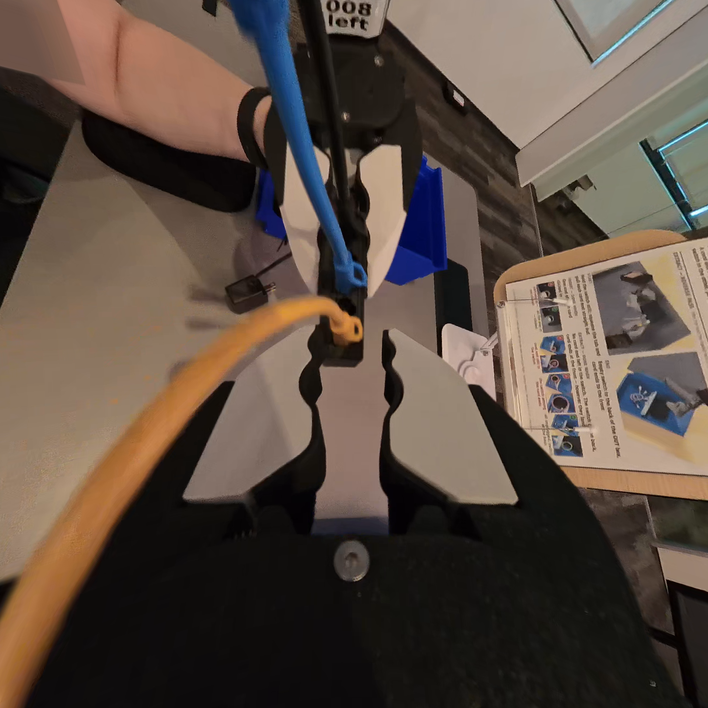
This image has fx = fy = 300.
Operator: Less than 0.03 meters from the camera: is that where the surface at column 453, row 629 is?
Robot: Nope.
Operator: For the surface at column 286, row 699 and the surface at column 360, row 512, which is farther from the camera?
Robot: The surface at column 360, row 512.
Operator: Now determine: the surface at column 478, row 369 or the surface at column 519, row 583, which is farther from the camera?
Robot: The surface at column 478, row 369.
